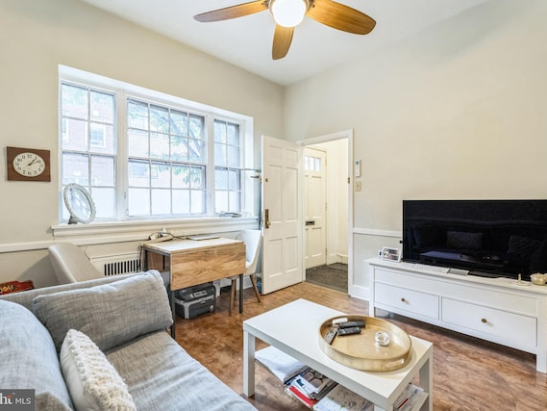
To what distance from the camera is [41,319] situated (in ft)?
3.92

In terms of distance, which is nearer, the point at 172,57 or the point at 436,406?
the point at 436,406

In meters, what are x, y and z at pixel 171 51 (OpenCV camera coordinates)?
(-1.10, -1.66, 2.97)

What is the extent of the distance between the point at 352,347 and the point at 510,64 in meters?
2.66

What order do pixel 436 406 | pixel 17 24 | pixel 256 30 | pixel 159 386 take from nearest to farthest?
pixel 159 386, pixel 436 406, pixel 17 24, pixel 256 30

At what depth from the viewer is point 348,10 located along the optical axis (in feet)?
5.92

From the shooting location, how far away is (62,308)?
1.23m

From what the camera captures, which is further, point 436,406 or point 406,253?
point 406,253

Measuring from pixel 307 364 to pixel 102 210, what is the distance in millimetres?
2417

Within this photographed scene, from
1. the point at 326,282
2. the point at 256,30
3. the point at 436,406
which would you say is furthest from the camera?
the point at 326,282

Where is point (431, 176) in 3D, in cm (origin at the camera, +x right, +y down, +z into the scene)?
(160, -29, 276)

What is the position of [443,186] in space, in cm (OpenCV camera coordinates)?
(167, -19, 267)

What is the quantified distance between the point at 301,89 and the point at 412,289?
2.97 metres

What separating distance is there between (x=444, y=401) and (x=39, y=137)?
135 inches

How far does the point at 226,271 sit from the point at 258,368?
1.03 metres

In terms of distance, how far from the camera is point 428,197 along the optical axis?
2769 millimetres

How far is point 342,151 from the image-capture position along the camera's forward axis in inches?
203

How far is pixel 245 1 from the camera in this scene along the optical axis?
94.8 inches

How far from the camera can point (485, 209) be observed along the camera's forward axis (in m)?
2.24

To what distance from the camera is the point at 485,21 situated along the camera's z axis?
7.92ft

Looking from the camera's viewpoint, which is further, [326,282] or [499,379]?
[326,282]

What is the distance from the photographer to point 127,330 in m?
1.37

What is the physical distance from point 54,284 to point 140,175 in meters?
1.24
